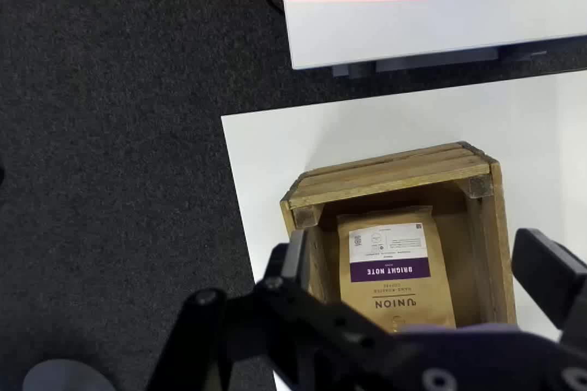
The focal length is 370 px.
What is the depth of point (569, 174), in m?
0.494
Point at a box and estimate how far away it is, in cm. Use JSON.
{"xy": [443, 176], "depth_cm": 36.4}
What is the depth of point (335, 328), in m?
0.089
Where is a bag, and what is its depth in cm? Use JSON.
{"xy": [395, 287], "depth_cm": 44.0}
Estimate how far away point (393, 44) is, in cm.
45.6
